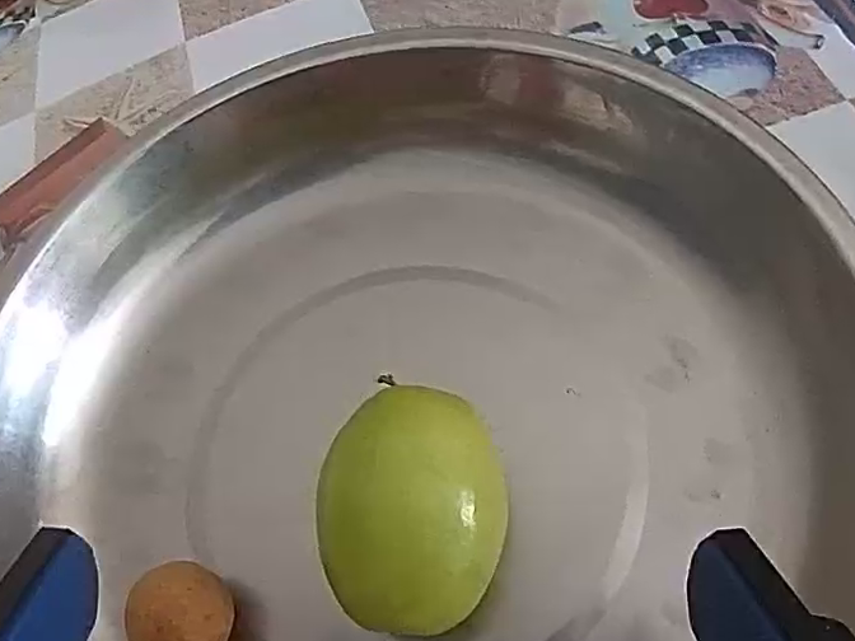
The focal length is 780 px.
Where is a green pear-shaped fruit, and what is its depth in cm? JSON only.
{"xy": [415, 501], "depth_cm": 14.8}
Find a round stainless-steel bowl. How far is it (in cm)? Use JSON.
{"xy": [535, 225], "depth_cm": 20.7}
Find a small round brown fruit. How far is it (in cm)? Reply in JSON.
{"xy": [174, 616], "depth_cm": 15.7}
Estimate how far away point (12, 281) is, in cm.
19.6
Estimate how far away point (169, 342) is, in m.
0.212
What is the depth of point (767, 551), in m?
0.154
